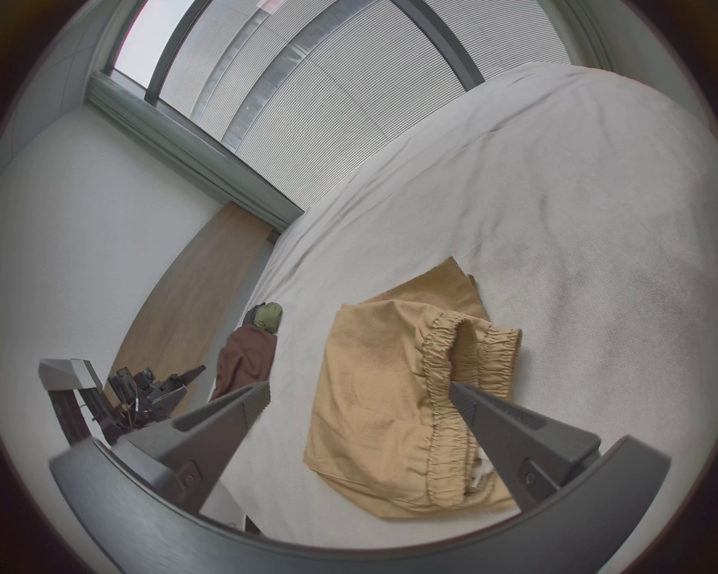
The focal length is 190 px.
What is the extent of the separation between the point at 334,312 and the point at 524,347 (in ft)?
1.02

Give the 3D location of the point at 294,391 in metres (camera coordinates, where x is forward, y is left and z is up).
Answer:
(0.336, 0.123, -0.199)

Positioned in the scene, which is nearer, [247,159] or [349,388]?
[349,388]

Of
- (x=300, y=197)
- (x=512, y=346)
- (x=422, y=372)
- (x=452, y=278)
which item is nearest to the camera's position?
(x=512, y=346)

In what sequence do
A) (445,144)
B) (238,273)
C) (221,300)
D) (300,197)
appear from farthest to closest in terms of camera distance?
(300,197) → (238,273) → (221,300) → (445,144)

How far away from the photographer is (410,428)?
140 millimetres

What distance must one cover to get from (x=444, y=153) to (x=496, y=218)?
0.32 m

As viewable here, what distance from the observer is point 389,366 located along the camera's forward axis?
206 mm

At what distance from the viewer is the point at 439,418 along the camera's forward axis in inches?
5.25

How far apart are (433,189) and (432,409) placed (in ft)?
1.26

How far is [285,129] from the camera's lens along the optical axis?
3.120 ft

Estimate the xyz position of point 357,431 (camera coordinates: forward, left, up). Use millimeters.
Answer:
(152, 1, -131)

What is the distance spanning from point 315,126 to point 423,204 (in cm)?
106.2

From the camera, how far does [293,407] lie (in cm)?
31.2

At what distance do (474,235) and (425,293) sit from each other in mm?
109

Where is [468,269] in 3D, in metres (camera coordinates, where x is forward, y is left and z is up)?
(0.218, -0.135, 0.021)

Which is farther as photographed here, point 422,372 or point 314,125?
point 314,125

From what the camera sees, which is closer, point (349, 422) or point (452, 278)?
point (349, 422)

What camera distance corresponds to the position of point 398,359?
0.669 feet

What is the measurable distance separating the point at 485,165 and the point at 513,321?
304 mm

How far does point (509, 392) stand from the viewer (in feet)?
0.38

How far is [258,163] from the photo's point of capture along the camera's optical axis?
110.4 centimetres

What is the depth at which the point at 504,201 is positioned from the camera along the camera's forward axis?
22.2 centimetres
